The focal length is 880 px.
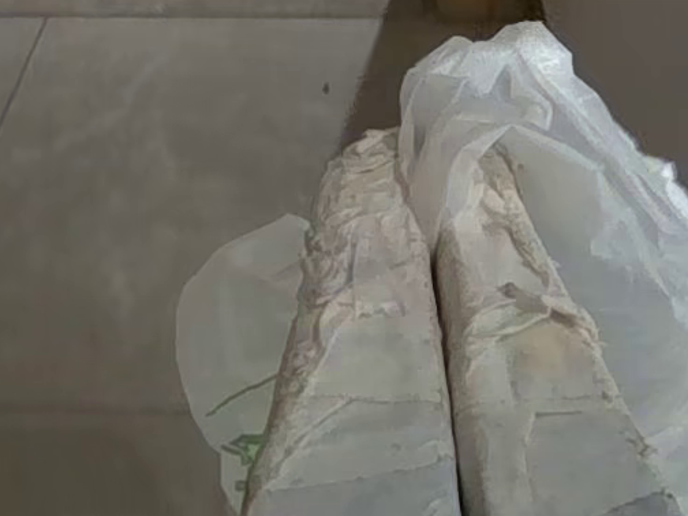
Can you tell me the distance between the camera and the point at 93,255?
3.158ft

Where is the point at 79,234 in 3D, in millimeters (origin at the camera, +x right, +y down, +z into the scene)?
(-294, -27, 979)

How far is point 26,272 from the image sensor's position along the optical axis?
949mm

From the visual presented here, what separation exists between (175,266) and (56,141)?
260 mm

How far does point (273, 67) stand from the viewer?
1.148m

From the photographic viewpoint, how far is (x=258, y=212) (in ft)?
3.278

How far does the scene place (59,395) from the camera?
858 mm

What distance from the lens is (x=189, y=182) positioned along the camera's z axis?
1.025m

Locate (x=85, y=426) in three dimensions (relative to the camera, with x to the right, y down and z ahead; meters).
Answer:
(-0.243, 0.158, 0.836)

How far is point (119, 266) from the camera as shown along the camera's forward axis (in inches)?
37.42

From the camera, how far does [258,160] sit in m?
1.045

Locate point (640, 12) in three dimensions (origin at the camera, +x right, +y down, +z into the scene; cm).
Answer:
(23.5, -19.5, 69.1)

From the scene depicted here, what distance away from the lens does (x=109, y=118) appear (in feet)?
3.597
